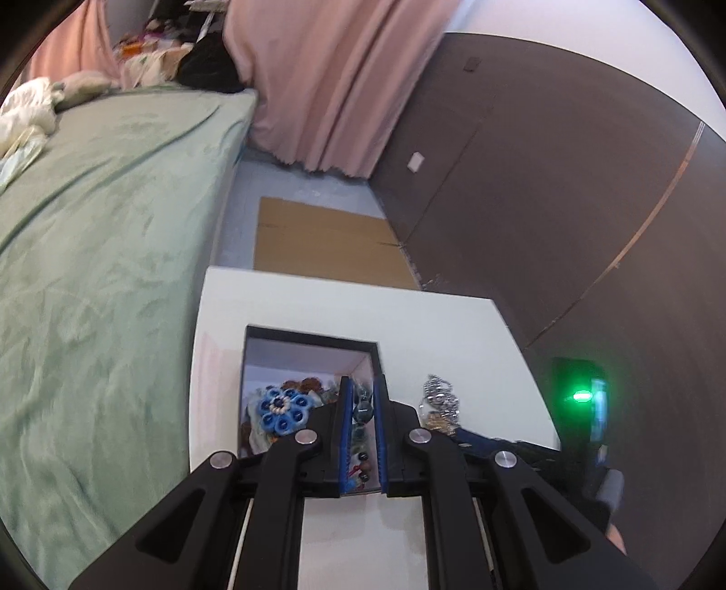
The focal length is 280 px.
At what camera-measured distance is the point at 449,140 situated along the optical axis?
3.393ft

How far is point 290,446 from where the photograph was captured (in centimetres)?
7.4

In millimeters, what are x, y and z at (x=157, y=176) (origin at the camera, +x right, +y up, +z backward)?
(-359, 235, -346)

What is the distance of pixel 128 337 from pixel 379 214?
1483 millimetres

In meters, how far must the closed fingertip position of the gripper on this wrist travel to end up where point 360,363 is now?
0.106

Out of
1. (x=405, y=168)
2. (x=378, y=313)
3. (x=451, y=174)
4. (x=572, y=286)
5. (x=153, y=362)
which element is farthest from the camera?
(x=405, y=168)

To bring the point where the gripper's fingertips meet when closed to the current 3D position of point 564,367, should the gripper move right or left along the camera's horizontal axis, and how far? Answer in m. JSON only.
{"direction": "right", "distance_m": 0.125}

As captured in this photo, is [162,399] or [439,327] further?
[439,327]

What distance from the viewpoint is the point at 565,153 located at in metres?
0.575

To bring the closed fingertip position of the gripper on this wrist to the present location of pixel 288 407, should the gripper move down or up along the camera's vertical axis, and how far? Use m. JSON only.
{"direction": "down", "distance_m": 0.033}

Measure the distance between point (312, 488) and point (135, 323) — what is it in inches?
9.73

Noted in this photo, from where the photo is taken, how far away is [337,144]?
1.408 meters

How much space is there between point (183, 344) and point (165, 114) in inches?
33.05

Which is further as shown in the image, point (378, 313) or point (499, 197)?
point (499, 197)

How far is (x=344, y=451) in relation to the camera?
0.077 meters

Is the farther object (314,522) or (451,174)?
(451,174)

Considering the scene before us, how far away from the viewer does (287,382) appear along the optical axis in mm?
220

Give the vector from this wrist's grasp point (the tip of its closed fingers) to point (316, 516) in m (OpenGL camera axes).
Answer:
(-0.035, -0.123, -0.040)

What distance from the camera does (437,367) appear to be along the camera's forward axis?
322mm

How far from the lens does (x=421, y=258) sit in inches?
47.96

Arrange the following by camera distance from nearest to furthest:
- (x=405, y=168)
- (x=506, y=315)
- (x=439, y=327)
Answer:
(x=439, y=327), (x=506, y=315), (x=405, y=168)

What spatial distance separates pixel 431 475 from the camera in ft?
0.204

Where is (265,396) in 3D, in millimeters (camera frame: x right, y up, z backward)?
(-71, -63, -188)

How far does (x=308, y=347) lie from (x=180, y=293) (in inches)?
6.38

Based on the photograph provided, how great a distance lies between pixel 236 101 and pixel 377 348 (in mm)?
1142

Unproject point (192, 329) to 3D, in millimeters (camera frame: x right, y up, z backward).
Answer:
(-175, -19, -249)

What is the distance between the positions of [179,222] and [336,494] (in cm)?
38.6
